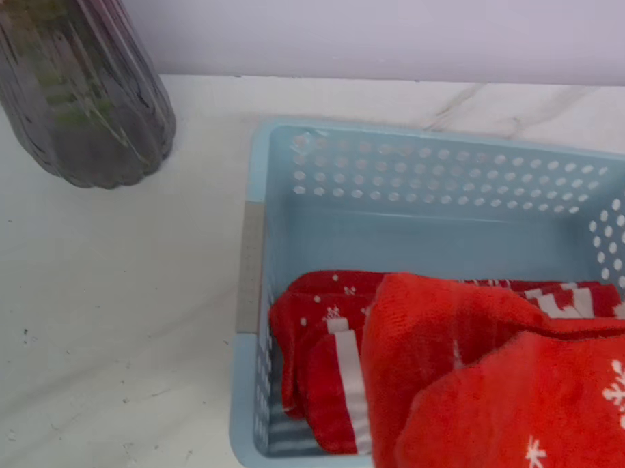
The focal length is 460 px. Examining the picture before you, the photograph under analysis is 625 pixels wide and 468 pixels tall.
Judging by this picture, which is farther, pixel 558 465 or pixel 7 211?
pixel 7 211

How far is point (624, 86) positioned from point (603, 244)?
0.862 ft

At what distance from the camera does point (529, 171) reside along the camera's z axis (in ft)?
1.13

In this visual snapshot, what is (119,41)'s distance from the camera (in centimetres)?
33.5

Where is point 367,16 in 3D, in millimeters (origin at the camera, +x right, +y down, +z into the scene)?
(56, -185, 447)

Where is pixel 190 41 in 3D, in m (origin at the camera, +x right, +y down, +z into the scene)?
(-0.099, -0.155, 0.461)

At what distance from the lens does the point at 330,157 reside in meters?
0.34

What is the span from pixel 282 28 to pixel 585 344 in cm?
39.0

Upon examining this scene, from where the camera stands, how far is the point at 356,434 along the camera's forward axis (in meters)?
0.27

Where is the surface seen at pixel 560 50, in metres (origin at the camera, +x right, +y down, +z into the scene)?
(0.270, -0.187, 0.477)

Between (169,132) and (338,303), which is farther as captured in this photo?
(169,132)

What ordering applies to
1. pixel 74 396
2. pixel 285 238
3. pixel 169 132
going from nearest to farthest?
1. pixel 74 396
2. pixel 285 238
3. pixel 169 132

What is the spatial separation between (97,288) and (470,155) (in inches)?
10.93

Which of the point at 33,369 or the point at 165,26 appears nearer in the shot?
the point at 33,369

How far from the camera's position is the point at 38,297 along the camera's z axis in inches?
13.81

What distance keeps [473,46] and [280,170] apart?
0.866 feet

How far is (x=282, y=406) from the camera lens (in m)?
0.30

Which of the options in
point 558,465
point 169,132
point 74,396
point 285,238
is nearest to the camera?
point 558,465

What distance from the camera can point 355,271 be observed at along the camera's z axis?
360mm

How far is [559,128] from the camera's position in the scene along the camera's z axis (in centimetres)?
45.9

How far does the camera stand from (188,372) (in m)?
0.32

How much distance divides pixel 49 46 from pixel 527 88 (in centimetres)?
42.2

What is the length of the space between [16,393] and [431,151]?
30.4 cm
